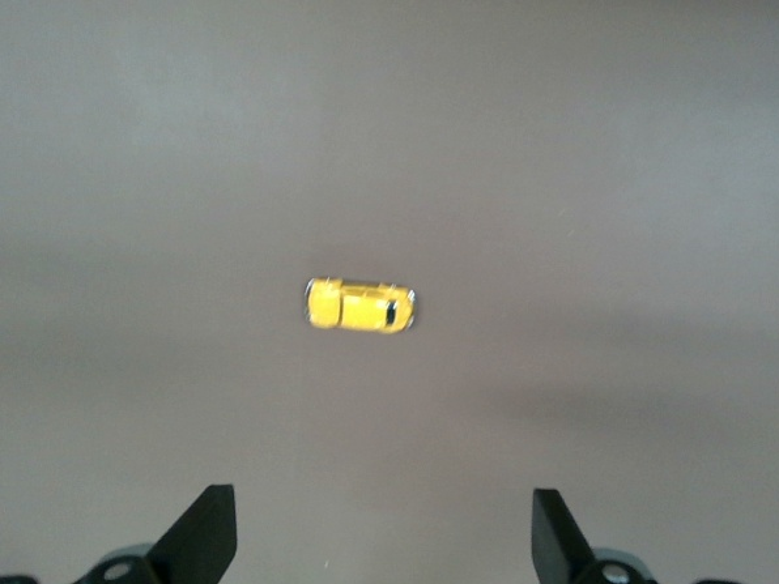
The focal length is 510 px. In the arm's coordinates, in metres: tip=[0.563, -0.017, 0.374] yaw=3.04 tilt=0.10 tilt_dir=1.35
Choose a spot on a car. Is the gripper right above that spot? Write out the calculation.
Car: pixel (337, 303)
Where the gripper would land: (411, 298)
Offset right in the image ~ -0.071 m
Offset up in the image ~ -0.001 m
Image right, in the arm's axes = (cos(yaw), sin(yaw)) = (cos(3.04), sin(3.04)) = (-0.995, 0.101)
Image up, in the arm's axes = (-sin(yaw), cos(yaw)) = (-0.101, -0.995)
Move = offset right * image right + offset up * image up = -0.071 * (-0.995, 0.101) + (-0.001) * (-0.101, -0.995) = (0.071, -0.006) m
New position = tip + move = (0.563, -0.017) + (0.071, -0.006) = (0.634, -0.023) m
Distance to move = sqrt(0.071**2 + (-0.006)**2) = 0.071 m
Lined up (within 0.02 m)? 0.071 >= 0.02, so no
